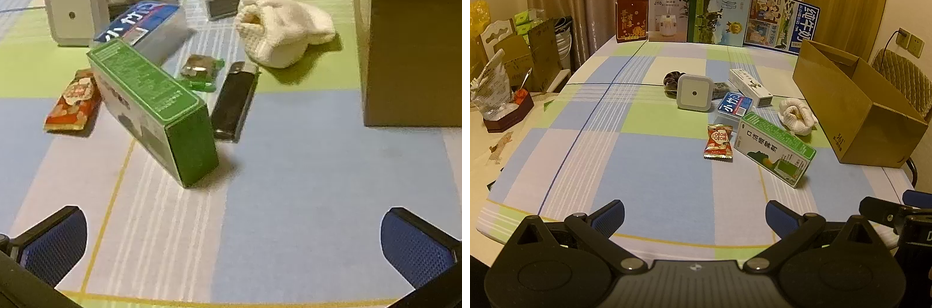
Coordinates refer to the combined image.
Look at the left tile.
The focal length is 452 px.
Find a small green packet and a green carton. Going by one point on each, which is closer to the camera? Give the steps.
Small green packet: at (201, 70), depth ≈ 36.4 cm
Green carton: at (154, 101), depth ≈ 26.9 cm
Comparison: 26.9 < 36.4
Closer to the camera: green carton
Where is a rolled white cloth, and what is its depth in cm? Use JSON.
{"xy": [283, 32], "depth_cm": 33.5}
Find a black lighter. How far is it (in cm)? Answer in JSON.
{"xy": [234, 99], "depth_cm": 33.6}
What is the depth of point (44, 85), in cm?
39.6
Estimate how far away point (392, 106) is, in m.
0.292
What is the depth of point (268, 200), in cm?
27.4
